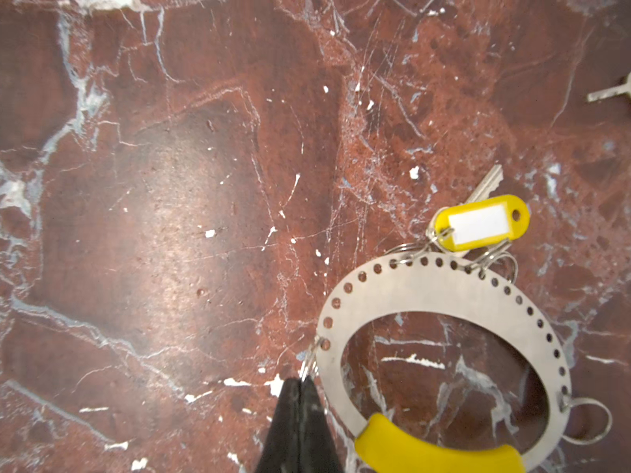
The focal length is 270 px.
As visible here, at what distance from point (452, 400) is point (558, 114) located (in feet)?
0.501

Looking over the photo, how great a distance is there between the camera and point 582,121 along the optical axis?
0.507 feet

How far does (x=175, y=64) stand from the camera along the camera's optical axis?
14.6 centimetres

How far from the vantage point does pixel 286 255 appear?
0.142 m

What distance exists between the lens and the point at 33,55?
5.60 inches

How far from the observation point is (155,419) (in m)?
0.132

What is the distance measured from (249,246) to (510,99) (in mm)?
160

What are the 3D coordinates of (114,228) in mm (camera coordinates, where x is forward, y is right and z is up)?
(138, -111, 4)

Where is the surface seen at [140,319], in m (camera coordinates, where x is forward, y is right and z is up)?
(0.135, -0.094, -0.041)

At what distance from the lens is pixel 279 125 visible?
146mm

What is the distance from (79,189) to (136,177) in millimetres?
33

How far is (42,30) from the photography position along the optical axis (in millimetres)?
143

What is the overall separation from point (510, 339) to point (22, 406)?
257mm

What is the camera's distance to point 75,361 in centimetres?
13.2

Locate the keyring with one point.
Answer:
(438, 287)
